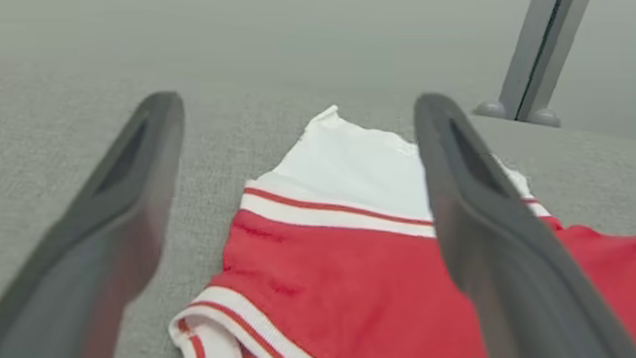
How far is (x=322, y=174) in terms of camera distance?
0.35m

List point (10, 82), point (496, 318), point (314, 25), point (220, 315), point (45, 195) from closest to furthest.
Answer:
point (496, 318) < point (220, 315) < point (45, 195) < point (10, 82) < point (314, 25)

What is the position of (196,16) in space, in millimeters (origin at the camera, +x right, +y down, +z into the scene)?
(-152, -202, 741)

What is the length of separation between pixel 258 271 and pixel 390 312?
0.06 m

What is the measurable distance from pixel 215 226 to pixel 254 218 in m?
0.02

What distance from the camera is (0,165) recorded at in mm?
335

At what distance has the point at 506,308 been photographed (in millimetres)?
75

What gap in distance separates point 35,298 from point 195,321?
0.20 meters

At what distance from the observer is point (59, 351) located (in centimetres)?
6.7

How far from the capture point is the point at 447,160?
9.0cm

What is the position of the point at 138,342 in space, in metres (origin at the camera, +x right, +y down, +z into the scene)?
(-0.071, 0.064, 0.254)

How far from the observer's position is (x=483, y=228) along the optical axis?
0.08m

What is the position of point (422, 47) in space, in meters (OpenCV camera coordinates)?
(0.134, -0.165, 0.752)

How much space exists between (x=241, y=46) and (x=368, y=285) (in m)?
0.53

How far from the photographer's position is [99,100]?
0.41m

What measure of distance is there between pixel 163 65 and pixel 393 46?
0.30 meters

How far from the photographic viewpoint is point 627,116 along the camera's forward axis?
0.80 metres

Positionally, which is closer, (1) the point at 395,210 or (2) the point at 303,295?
(2) the point at 303,295

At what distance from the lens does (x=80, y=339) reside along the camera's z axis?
0.229 ft

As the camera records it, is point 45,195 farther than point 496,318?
Yes

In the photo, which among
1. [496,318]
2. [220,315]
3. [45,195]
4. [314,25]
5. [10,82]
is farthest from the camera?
[314,25]

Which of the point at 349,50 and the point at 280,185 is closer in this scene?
the point at 280,185

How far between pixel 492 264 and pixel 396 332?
0.20m
